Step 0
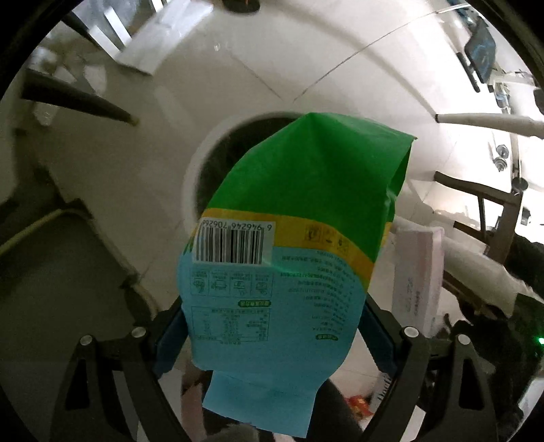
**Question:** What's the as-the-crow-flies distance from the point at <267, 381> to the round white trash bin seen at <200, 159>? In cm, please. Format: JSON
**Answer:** {"answer_cm": 25.0}

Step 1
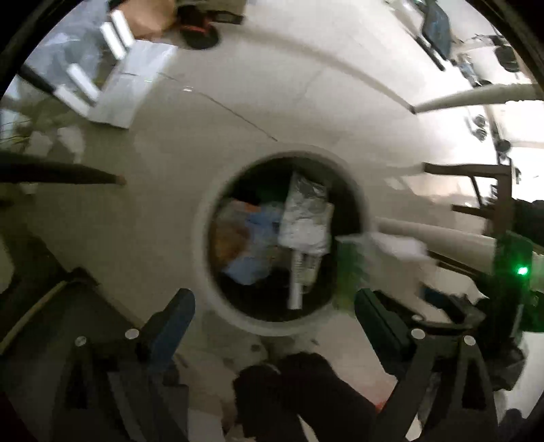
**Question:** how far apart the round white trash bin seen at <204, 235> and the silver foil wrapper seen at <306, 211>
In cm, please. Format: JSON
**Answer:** {"answer_cm": 13.0}

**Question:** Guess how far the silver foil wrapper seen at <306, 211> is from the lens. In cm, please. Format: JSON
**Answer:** {"answer_cm": 26.5}

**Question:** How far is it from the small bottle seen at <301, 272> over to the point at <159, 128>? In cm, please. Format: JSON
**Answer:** {"answer_cm": 45.9}

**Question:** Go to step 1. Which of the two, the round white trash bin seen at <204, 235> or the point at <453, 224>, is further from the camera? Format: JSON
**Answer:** {"answer": "point at <453, 224>"}

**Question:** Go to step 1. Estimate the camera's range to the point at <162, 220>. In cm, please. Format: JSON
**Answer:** {"answer_cm": 44.6}

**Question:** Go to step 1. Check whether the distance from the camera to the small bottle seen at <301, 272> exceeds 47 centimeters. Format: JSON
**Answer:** {"answer": false}

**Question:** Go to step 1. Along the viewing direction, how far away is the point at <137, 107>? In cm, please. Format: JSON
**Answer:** {"answer_cm": 36.5}

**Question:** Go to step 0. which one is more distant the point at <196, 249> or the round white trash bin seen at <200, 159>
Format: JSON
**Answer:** {"answer": "round white trash bin seen at <200, 159>"}

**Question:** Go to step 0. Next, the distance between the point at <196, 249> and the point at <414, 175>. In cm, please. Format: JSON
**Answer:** {"answer_cm": 80.5}

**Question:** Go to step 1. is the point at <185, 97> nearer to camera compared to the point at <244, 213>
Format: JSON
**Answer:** {"answer": false}

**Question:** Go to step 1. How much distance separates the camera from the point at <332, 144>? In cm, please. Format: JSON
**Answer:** {"answer_cm": 56.3}

